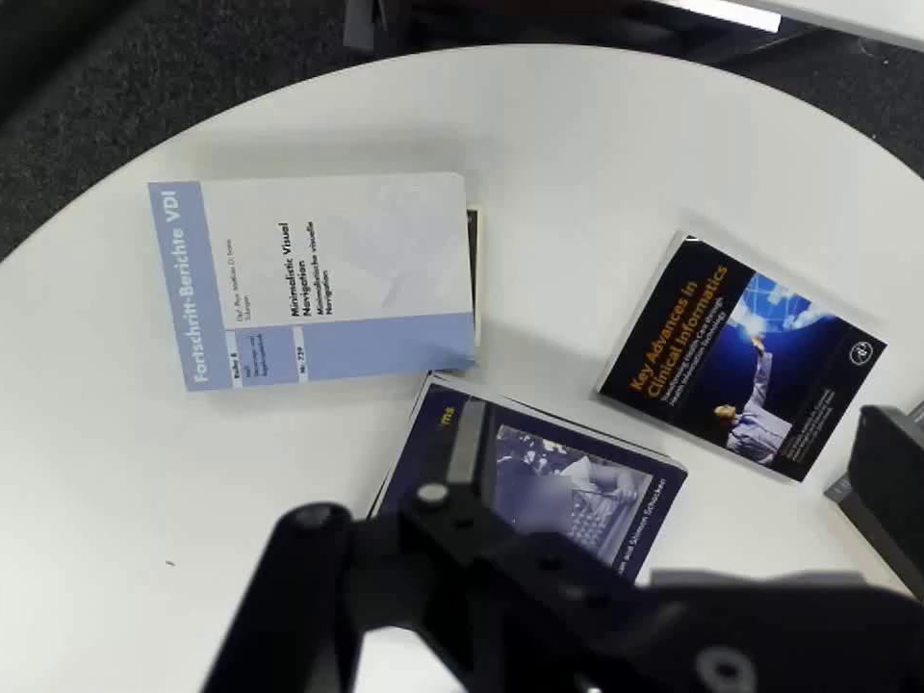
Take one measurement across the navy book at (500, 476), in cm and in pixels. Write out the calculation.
Real size ~ 22.6 cm
Opposite edges: (406, 441), (656, 534)
Size in pixels = sqrt((656 - 406)**2 + (534 - 441)**2) = 267 px
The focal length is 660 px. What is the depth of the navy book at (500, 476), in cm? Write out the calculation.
Distance from the camera = focal length * real size / size in pixels = 660 * 22.6 / 267 = 55.9 cm
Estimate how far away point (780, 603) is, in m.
0.08
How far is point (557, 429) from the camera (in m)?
0.52
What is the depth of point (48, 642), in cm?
53.6
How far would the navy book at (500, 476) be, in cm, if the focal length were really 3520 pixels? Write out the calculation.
Distance from the camera = focal length * real size / size in pixels = 3520 * 22.6 / 267 = 297.9 cm
